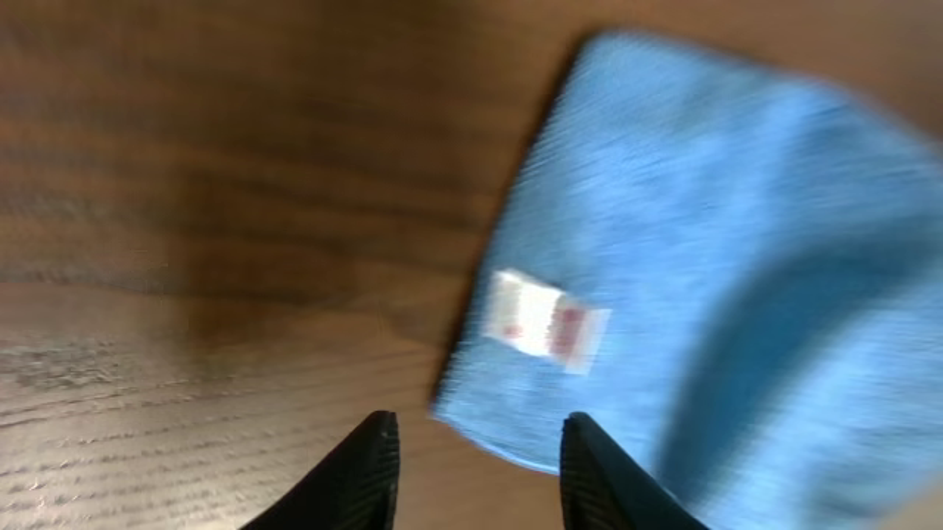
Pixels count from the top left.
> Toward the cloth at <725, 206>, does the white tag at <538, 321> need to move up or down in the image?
Up
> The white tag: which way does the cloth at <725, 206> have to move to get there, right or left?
Left
